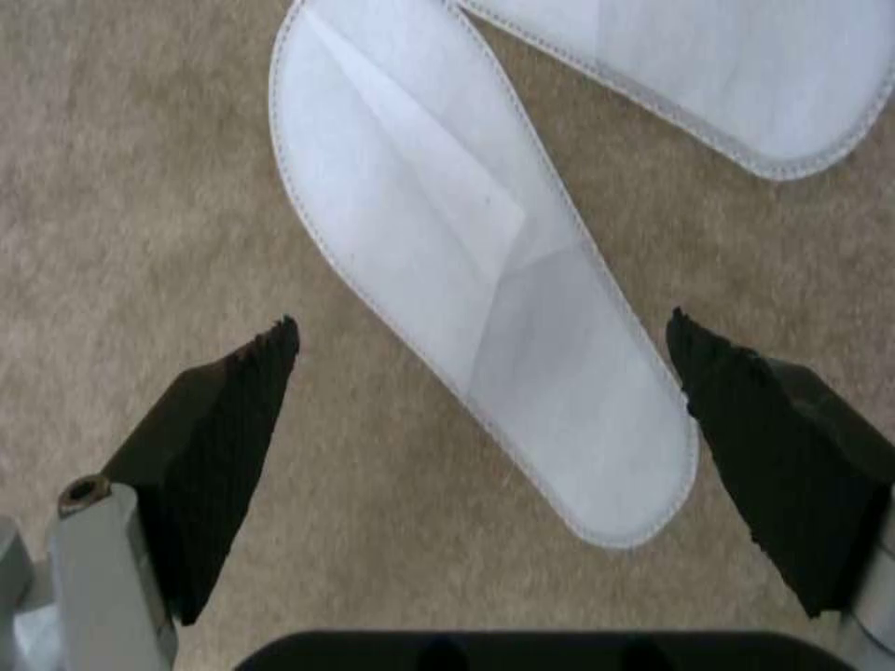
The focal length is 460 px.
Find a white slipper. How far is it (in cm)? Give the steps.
Pixel: (420, 180)
Endpoints: (383, 320), (576, 213)
Size in the image = √((576 − 383)² + (320 − 213)²) = 221 px
Real size ≈ 11.0 cm
Distance from the camera = focal length × real size ÷ size in the image = 460 × 11.0 ÷ 221 = 22.9 cm
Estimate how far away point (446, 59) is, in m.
0.221
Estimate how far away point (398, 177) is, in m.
0.231
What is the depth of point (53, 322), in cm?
25.8
